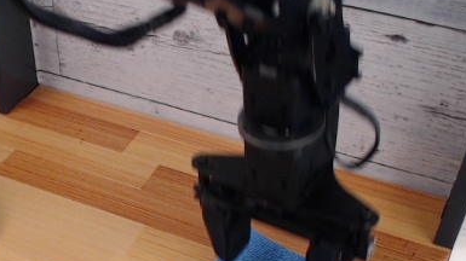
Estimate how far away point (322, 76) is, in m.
0.308
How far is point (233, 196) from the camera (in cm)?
40.3
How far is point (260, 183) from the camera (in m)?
0.367
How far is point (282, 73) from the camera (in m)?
0.313
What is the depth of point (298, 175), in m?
0.351
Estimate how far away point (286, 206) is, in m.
0.368
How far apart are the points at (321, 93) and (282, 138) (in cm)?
2.9
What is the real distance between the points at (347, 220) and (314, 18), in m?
0.112
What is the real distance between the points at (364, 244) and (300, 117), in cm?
8.1
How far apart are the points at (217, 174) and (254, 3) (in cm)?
13.9
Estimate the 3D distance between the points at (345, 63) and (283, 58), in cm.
2.7
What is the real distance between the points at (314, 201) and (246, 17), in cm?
13.0
